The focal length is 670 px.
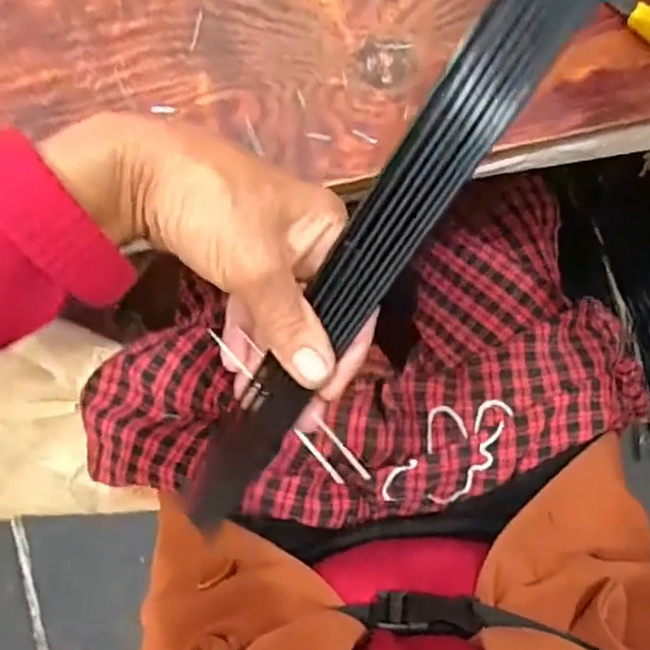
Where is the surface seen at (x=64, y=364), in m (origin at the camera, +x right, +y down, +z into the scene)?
(-0.245, 0.042, 0.677)

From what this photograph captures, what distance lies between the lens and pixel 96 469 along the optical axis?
557 millimetres

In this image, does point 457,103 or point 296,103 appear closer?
point 457,103

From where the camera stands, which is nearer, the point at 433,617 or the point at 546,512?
the point at 433,617

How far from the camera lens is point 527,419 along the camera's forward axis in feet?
1.574

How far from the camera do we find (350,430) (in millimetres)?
493

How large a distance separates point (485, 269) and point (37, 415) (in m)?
0.524

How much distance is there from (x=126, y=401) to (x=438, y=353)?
10.01 inches

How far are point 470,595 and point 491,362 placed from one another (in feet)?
0.656

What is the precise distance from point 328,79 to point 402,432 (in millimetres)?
256

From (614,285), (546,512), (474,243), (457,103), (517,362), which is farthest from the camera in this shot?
(614,285)

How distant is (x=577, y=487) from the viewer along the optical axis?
1.524 feet

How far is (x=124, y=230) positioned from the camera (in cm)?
29.2

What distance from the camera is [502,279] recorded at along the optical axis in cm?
56.0

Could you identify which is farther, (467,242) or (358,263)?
(467,242)

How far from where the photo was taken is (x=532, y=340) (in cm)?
52.4

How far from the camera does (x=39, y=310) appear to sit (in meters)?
0.289

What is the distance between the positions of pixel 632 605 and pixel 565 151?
0.888 ft

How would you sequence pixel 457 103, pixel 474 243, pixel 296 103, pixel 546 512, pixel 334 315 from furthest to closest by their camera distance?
pixel 474 243, pixel 546 512, pixel 296 103, pixel 334 315, pixel 457 103

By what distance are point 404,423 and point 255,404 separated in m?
0.214

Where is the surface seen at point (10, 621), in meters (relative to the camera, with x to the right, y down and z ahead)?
(-0.520, 0.495, 1.129)

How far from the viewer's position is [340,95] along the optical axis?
0.388 metres

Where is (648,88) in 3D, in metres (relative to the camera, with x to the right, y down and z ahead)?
(0.175, -0.126, 0.366)
